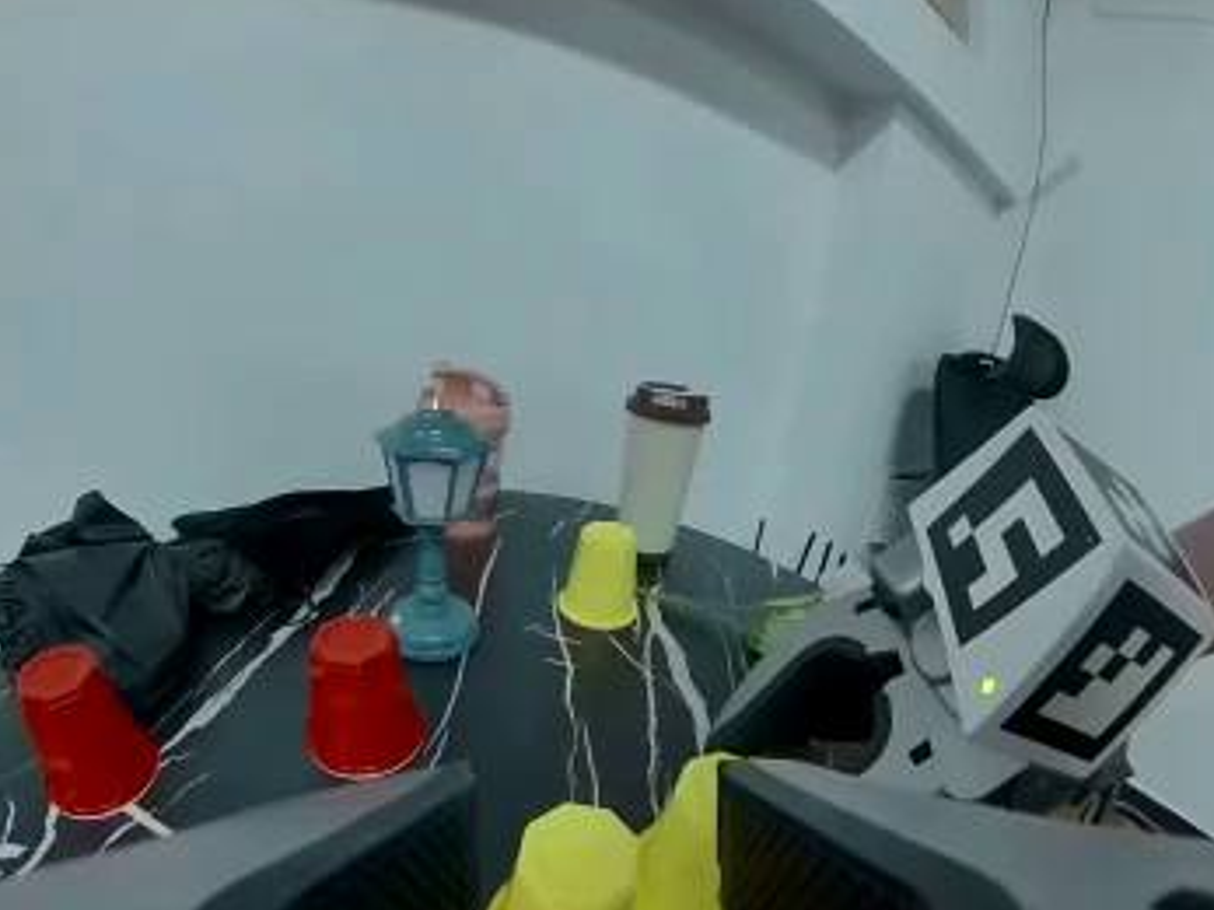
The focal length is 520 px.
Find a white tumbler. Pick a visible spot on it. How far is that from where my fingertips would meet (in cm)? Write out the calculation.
Where the fingertips would meet: at (622, 751), depth ≈ 11.0 cm
White tumbler: at (669, 418), depth ≈ 51.0 cm
Ahead = object depth - fingertip depth = 51.0 - 11.0 = 40.0 cm
Right of the fingertips ≈ 7.4 cm
Down from the fingertips ≈ -14.4 cm
Straight-line distance = √(ahead² + right² + down²) = √(40.0² + 7.4² + (-14.4)²) = 43.2 cm
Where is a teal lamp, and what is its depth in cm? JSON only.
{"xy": [435, 456], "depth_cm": 32.8}
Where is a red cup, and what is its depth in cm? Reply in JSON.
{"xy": [365, 722], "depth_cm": 27.5}
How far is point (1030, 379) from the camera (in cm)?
102.7
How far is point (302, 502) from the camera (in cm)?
48.5
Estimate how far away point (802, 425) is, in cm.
107.1
